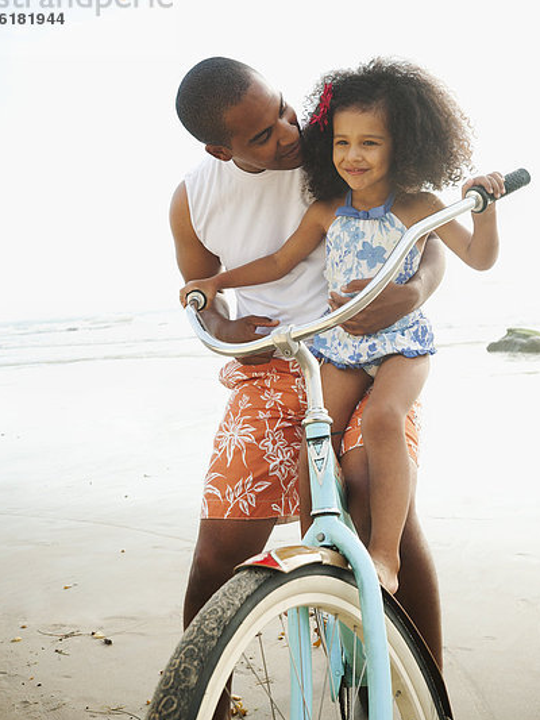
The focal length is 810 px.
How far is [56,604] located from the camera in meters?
3.45

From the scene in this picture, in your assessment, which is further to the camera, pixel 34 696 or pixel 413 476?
pixel 34 696

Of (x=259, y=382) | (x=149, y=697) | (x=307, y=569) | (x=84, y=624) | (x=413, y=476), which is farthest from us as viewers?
(x=84, y=624)

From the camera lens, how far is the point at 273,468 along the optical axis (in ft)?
7.09

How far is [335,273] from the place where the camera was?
2.17 m

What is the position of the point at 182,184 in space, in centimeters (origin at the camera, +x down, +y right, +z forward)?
(-51, -25, 236)

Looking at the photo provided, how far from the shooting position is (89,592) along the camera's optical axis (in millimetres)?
3574

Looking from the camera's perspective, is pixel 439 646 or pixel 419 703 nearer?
pixel 419 703

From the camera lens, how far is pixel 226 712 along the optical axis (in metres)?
2.13

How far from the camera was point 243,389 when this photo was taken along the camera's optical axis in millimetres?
2241

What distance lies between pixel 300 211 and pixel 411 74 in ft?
1.53

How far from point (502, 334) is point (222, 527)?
1285 cm

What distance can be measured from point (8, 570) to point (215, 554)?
2.16 m

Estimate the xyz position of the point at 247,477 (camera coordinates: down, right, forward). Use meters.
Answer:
(0.31, -0.06, 2.14)

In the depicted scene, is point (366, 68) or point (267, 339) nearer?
point (267, 339)

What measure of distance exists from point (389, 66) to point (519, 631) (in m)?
2.05

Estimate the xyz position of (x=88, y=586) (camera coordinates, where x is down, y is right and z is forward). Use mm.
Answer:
(1020, -816, 3638)

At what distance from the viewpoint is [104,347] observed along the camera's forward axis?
17.1 m

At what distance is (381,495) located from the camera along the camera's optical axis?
1.77 meters

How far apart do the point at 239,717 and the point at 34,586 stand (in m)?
1.52

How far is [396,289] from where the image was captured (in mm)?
1981

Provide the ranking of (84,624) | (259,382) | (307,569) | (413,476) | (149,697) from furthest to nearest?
(84,624) → (149,697) → (259,382) → (413,476) → (307,569)

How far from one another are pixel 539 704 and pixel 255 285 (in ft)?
5.07
